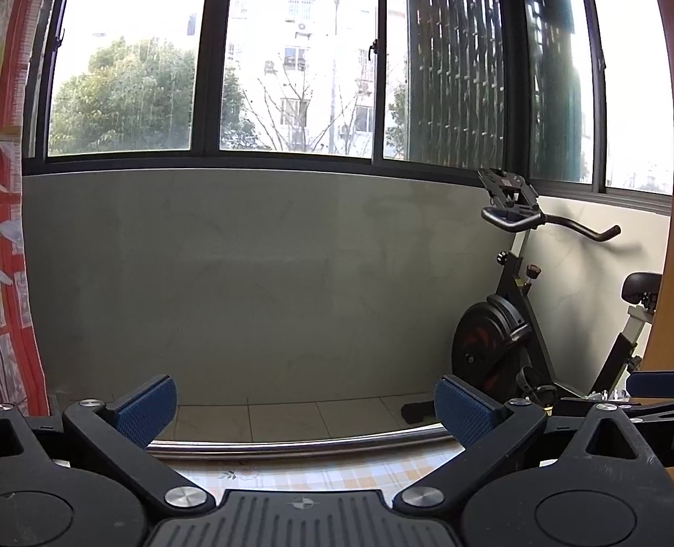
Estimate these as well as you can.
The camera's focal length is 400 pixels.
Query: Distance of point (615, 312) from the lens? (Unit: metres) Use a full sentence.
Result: The depth of point (615, 312) is 1.160 metres.
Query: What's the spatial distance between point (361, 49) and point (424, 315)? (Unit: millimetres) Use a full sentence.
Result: The 3D distance between point (361, 49) and point (424, 315) comes to 1206 millimetres.
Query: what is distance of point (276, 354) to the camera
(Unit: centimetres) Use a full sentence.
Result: The camera sees point (276, 354) at a depth of 160.8 centimetres.
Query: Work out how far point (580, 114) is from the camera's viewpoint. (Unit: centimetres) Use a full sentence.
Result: Point (580, 114) sits 145.4 centimetres from the camera.
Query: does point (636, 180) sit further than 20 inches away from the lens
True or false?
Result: True
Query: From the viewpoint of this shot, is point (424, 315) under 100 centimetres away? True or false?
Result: False
